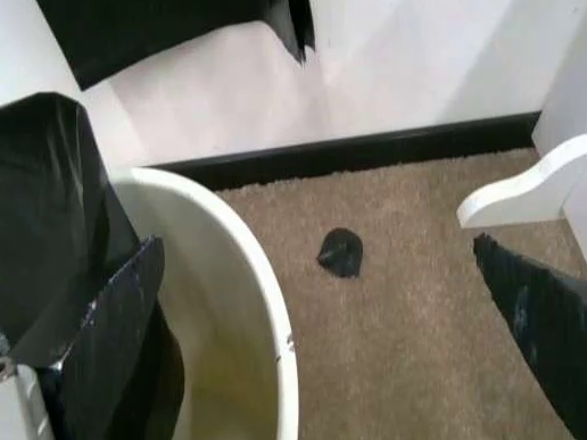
In this picture, how far from the camera is point <581, 41>? Answer in metres.
0.494 m from the camera.
Can you tell how far point <386, 234> is from the camera? Answer in metres.
0.556 m, roughly.
Please identify which of point <476, 389> and point <224, 131> is nearest the camera.
Point <476, 389> is closer to the camera.
